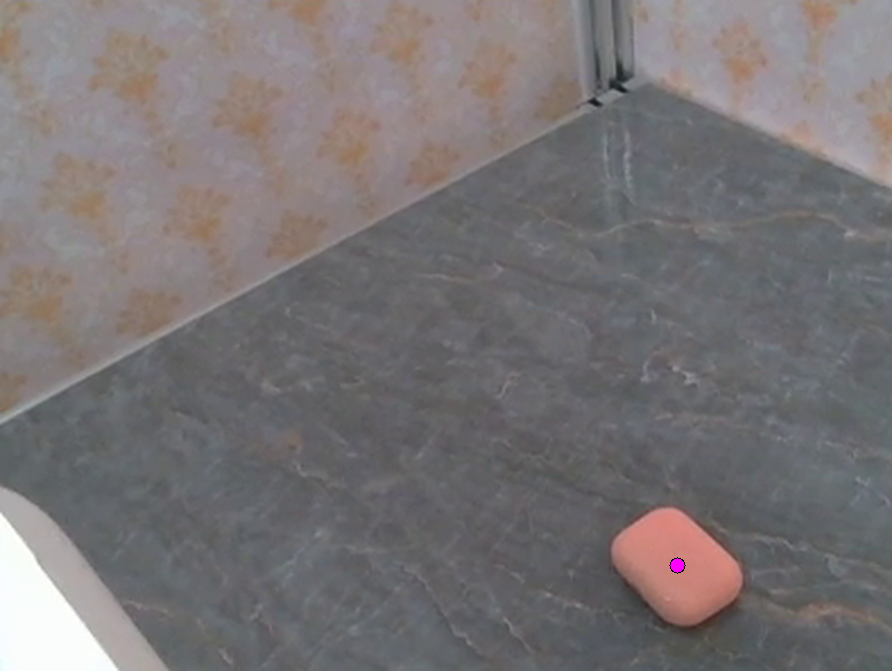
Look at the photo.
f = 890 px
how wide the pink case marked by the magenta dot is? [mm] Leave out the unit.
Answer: 60
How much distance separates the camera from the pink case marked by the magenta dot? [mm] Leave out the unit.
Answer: 416
